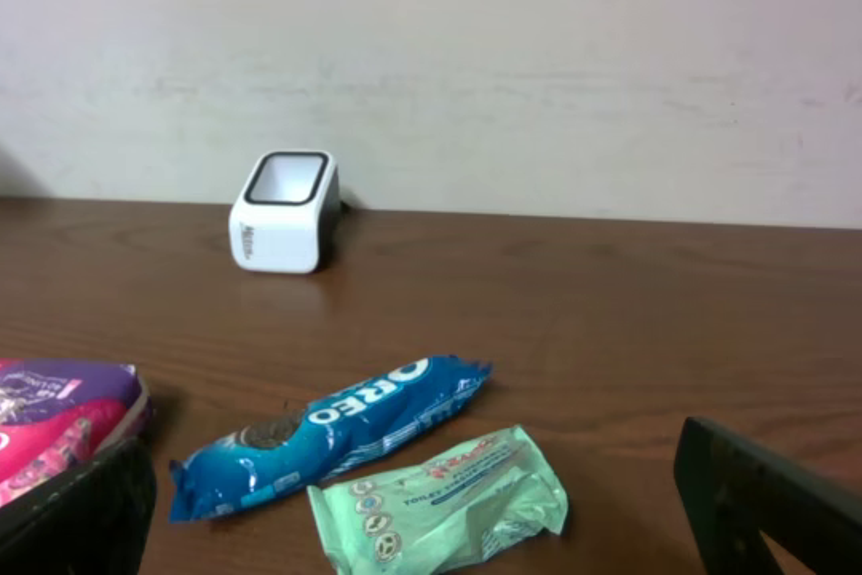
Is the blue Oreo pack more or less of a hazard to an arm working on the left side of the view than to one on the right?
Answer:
more
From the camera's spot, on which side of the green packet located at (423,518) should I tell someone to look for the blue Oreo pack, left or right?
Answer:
left
